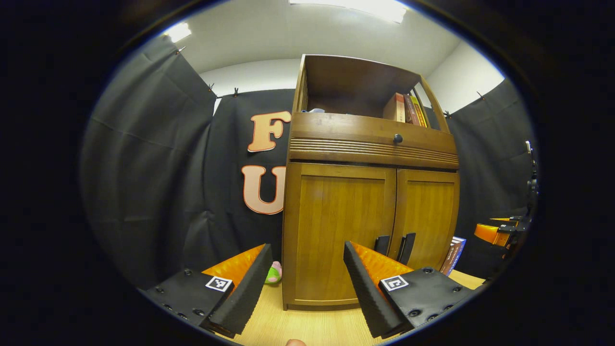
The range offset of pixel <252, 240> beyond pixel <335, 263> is 54.7 cm.
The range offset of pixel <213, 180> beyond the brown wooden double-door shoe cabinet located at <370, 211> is 48.3 cm.
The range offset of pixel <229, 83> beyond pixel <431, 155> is 68.4 cm.
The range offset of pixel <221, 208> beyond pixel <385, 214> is 50.1 cm.
